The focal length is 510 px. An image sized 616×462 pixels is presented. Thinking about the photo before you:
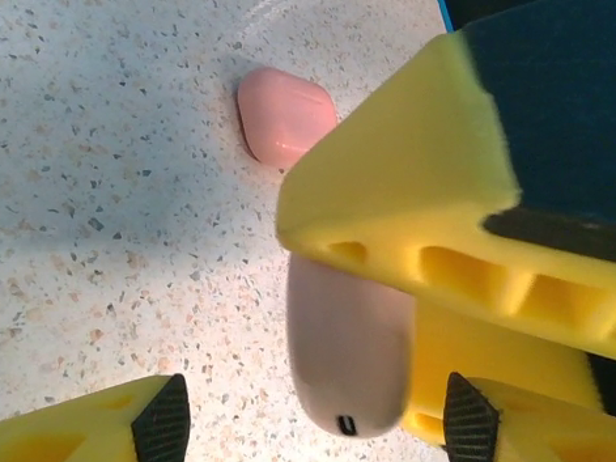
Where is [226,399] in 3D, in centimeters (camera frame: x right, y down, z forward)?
(-2.8, 5.8, 17.7)

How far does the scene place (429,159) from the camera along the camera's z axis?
0.209 ft

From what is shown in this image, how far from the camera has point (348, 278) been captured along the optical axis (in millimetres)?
76

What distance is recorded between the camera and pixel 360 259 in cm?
7.3

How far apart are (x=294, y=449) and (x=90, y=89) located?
0.15 m

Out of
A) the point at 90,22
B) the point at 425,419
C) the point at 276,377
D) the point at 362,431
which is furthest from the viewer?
the point at 276,377

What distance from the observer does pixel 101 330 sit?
0.15m

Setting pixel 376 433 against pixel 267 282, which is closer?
pixel 376 433

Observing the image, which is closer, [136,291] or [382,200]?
[382,200]

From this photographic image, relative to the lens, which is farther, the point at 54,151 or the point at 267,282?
the point at 267,282

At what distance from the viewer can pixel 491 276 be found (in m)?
0.07

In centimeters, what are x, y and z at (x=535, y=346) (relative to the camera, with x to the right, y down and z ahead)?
(4.9, 2.5, 10.9)

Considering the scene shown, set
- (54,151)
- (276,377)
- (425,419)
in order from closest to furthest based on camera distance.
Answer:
(425,419) < (54,151) < (276,377)

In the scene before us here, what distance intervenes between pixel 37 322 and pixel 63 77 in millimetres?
75

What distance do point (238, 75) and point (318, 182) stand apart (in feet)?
0.55

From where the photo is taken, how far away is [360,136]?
0.08 m

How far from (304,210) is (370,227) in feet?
0.04

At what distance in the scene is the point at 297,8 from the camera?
0.29m

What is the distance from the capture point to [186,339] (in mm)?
170

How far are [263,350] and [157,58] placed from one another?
118mm

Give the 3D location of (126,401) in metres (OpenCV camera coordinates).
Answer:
(-0.030, 0.028, 0.083)

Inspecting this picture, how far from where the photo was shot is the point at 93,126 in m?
0.16

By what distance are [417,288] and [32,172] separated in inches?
4.60
